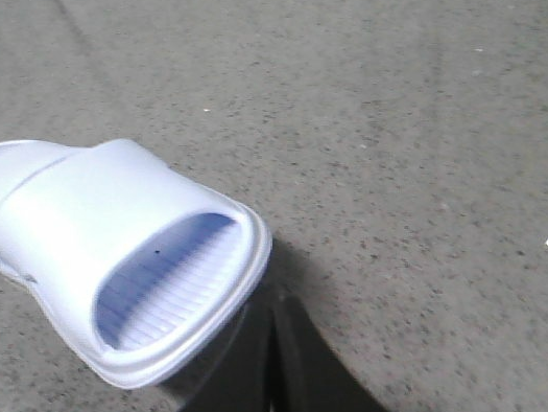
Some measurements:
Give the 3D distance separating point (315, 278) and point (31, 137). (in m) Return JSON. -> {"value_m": 0.310}
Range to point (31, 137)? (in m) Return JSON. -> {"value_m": 0.455}
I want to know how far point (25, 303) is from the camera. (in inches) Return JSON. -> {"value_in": 12.8}
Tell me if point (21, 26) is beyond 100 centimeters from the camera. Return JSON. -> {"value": false}
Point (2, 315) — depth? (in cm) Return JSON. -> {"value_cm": 32.4}
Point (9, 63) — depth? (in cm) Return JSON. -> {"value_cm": 57.1}
